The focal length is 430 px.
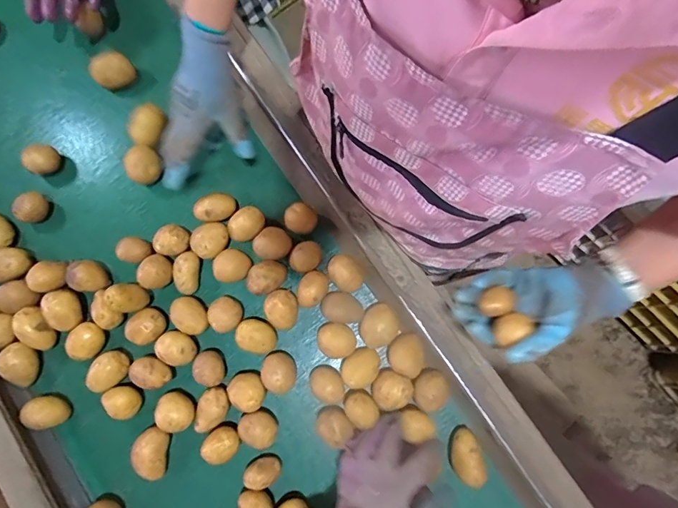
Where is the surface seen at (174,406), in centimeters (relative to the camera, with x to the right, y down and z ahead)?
(-21.4, 19.8, 54.6)

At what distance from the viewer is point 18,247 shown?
601 mm

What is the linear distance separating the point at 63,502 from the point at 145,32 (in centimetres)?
67.2

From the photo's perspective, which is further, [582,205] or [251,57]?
[251,57]

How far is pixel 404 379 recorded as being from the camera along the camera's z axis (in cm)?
54.6

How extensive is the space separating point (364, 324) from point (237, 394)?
0.619 ft

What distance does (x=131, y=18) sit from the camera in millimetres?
647

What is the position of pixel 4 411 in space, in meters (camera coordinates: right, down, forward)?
(-0.425, 0.200, 0.525)

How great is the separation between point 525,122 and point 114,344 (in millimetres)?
573

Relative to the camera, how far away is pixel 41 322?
1.854ft

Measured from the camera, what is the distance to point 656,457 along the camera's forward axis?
1663 mm

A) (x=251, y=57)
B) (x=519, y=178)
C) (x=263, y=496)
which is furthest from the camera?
(x=251, y=57)

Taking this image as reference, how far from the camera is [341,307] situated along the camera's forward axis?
1.856 feet

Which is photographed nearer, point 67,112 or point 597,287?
point 597,287

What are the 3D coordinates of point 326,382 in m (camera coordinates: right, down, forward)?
(-0.017, 0.169, 0.558)

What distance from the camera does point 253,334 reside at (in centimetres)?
55.2

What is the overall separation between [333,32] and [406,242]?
28.8 centimetres

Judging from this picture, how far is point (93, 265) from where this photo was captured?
22.38 inches

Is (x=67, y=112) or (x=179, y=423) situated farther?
(x=67, y=112)

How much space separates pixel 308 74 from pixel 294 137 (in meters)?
0.205

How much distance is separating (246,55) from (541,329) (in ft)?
1.684

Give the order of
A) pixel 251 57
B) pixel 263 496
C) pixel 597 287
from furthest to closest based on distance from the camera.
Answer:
pixel 251 57 → pixel 263 496 → pixel 597 287

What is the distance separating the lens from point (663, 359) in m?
1.620
